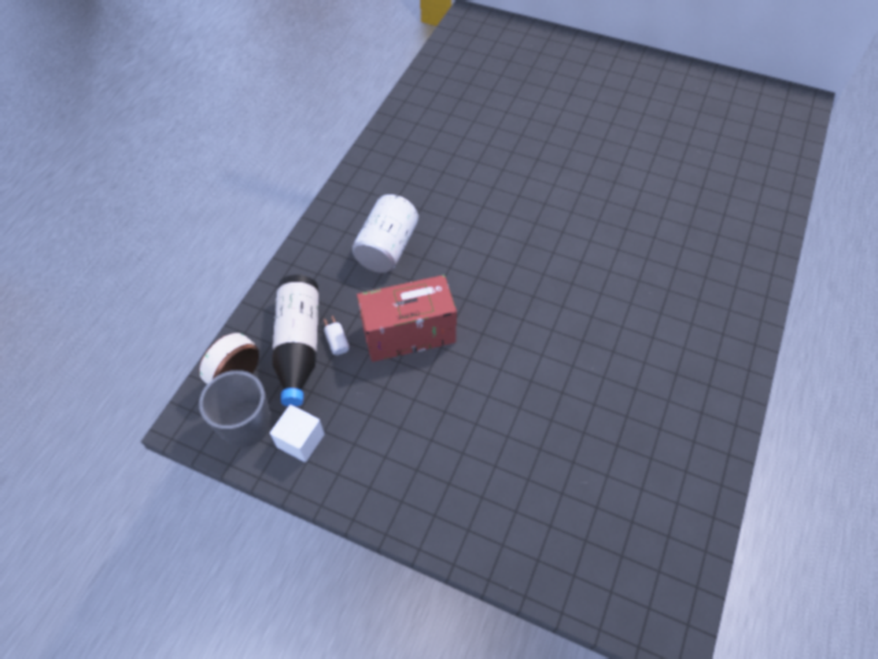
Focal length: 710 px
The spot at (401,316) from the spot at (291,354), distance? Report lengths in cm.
16.5cm
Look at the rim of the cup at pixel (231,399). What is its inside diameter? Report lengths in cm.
7.8cm
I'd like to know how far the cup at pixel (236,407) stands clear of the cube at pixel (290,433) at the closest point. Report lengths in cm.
2.0cm
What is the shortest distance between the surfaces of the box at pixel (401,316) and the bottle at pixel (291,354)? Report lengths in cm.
6.6cm
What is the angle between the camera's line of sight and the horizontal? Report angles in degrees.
57°
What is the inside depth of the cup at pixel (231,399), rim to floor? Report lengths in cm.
7.5cm
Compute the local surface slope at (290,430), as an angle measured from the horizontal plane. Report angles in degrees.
0°
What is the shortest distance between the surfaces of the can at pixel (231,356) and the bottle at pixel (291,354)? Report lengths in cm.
2.0cm
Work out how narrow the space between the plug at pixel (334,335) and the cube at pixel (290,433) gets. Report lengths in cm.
11.5cm
